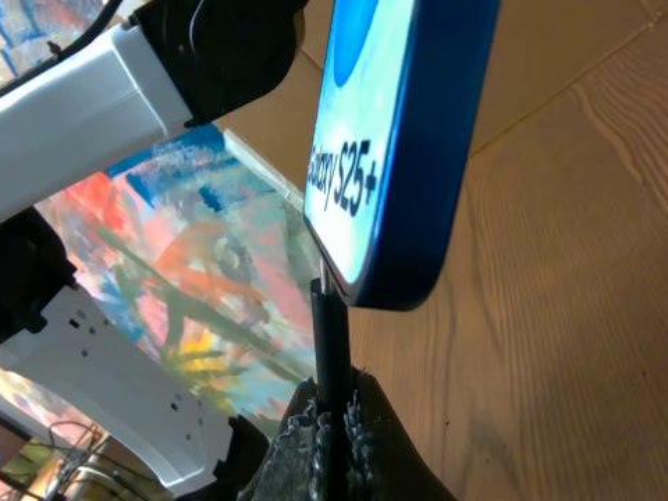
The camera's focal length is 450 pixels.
How far is the spot at (113, 226) from where the picture was taken, in centimetres? -> 106.4 centimeters
Depth estimate for the spot at (345, 375), please. (in centimetres) -> 8.6 centimeters
Checking: how far is the spot at (18, 362) from my camera right now, in centimetres? -> 29.9 centimeters
What's the depth to the spot at (391, 103), in centimetres? -> 4.2 centimeters
Which is the far one, the spot at (649, 274) or the spot at (375, 450)? -> the spot at (649, 274)
Please report the distance between the lens and the spot at (532, 252). (in centimetres) -> 51.3 centimeters
The spot at (345, 375) and the spot at (113, 226): distance, in centimetres? -> 111.5 centimeters
Length of the straight line joining the spot at (18, 362) and the spot at (532, 252), in centimetres? -> 49.3 centimeters
